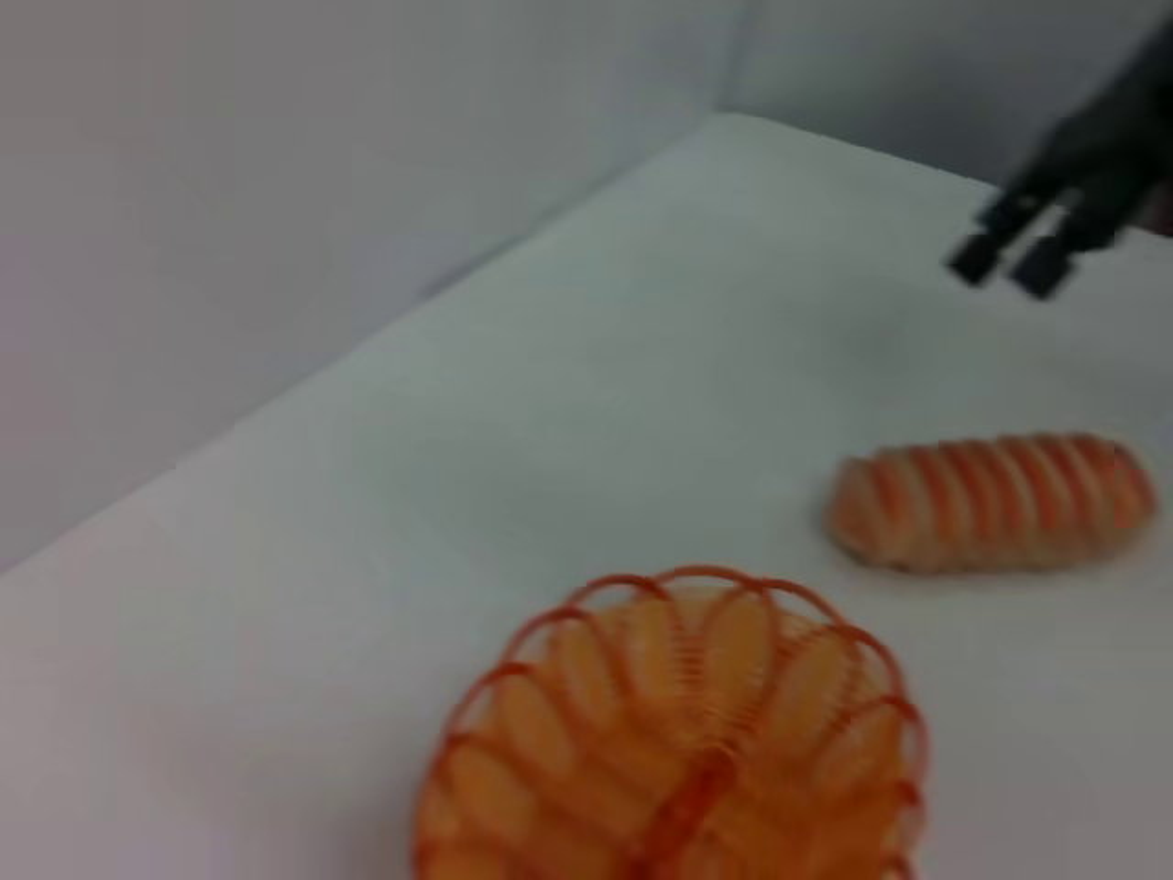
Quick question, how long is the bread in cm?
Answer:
13.4 centimetres
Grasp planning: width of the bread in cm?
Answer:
5.5 centimetres
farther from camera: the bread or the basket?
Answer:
the bread
